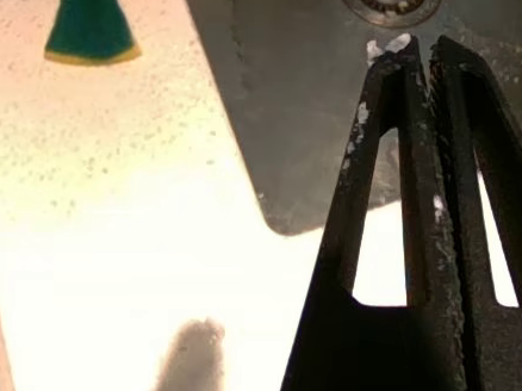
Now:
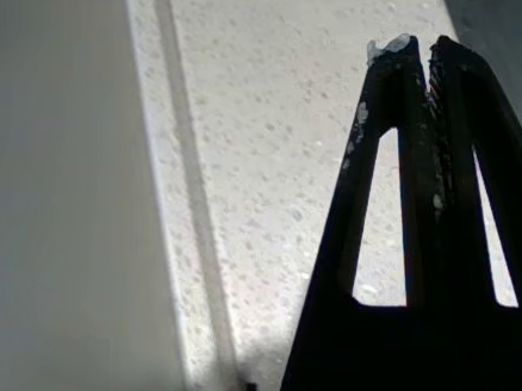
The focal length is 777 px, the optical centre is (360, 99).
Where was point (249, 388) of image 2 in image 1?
out of view
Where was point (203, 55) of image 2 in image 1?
out of view
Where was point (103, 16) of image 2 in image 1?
out of view
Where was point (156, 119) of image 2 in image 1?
out of view
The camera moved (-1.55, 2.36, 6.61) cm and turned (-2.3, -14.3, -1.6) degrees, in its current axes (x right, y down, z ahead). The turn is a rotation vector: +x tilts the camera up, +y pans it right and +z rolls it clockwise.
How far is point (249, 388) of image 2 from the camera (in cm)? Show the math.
Same point in image 1: out of view, so can't triangulate
Depth by eye ≈ 38.6 cm
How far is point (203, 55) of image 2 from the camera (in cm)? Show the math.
Same point in image 1: out of view, so can't triangulate
Depth by eye ≈ 45.7 cm
